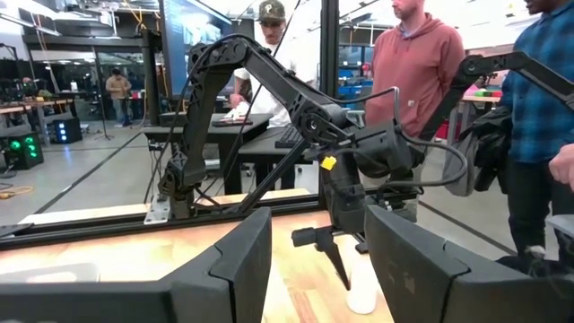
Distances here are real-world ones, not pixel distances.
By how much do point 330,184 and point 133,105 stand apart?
6004 millimetres

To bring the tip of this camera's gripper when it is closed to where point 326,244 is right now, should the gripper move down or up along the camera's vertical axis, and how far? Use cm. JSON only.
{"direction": "down", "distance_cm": 9.5}

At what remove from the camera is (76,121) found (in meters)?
5.385

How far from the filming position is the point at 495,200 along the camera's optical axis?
302.9 cm

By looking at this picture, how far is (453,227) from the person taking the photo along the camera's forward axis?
2.469 m

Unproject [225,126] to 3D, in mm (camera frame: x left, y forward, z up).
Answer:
(273, 1244, 165)

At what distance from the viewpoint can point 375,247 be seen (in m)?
0.094

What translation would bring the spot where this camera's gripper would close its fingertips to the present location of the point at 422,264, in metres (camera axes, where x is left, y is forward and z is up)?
(-0.021, -0.043, -0.004)

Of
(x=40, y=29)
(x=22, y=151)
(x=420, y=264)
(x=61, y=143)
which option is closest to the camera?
(x=420, y=264)

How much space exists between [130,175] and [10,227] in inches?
143.57

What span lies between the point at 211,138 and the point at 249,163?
0.213 meters

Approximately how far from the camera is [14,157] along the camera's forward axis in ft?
13.634

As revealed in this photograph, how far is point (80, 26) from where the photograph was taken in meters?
4.957

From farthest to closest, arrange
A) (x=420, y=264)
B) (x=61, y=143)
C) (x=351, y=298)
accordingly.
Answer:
(x=61, y=143)
(x=351, y=298)
(x=420, y=264)

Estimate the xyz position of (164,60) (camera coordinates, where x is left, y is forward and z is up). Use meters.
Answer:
(0.482, 1.115, 0.402)

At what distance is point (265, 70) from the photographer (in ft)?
1.519

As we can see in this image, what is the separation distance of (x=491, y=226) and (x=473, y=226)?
0.155 metres

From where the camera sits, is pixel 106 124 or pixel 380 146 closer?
pixel 380 146

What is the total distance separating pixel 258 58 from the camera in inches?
18.32

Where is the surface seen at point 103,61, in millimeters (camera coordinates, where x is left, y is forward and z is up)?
(3324, 5141, 1843)

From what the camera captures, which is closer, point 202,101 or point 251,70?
point 251,70

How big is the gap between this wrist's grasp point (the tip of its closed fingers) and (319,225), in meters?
0.595

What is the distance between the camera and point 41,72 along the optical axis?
196.24 inches

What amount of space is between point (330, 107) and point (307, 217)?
37.2 cm

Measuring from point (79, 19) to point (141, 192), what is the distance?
3745 mm

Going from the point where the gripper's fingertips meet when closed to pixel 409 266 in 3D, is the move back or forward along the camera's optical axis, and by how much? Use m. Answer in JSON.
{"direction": "back", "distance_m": 0.037}

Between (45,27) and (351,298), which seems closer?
(351,298)
